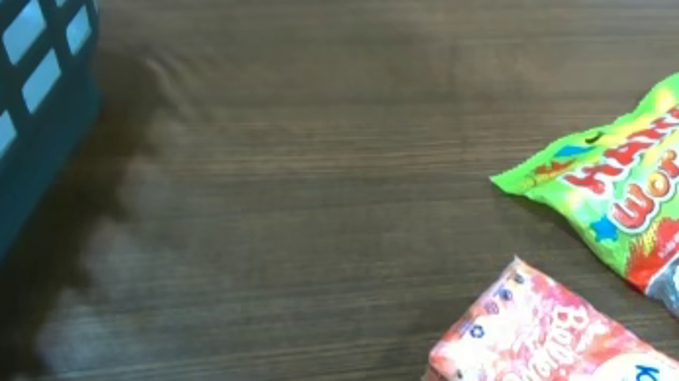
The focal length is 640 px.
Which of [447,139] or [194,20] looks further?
[194,20]

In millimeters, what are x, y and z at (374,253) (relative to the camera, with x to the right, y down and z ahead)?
(15, 26, 262)

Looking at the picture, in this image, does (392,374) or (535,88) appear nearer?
(392,374)

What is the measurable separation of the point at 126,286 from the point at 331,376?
0.088 meters

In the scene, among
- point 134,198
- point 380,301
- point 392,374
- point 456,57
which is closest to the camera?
point 392,374

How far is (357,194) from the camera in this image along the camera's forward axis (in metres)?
0.285

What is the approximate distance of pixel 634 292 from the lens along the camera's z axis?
244mm

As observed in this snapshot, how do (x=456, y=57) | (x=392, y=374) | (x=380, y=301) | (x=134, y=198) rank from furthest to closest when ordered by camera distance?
1. (x=456, y=57)
2. (x=134, y=198)
3. (x=380, y=301)
4. (x=392, y=374)

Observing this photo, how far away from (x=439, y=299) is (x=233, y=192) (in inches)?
4.05

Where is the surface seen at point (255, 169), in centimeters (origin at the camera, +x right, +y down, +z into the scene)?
(-3.7, -0.9, 29.6)

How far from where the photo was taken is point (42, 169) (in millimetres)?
281

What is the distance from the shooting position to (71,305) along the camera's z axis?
25.1cm

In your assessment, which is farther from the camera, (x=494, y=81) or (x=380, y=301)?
(x=494, y=81)

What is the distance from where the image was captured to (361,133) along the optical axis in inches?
12.25

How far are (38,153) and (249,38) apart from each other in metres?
0.134

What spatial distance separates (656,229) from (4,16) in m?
0.244

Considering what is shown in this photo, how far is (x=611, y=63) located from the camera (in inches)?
13.62

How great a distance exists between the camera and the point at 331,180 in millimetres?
290

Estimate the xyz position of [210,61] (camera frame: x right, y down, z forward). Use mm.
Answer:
(-66, -67, 351)

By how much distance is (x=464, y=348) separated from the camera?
0.200m

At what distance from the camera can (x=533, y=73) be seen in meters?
0.340

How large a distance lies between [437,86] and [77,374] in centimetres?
21.1

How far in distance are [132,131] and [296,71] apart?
87 millimetres
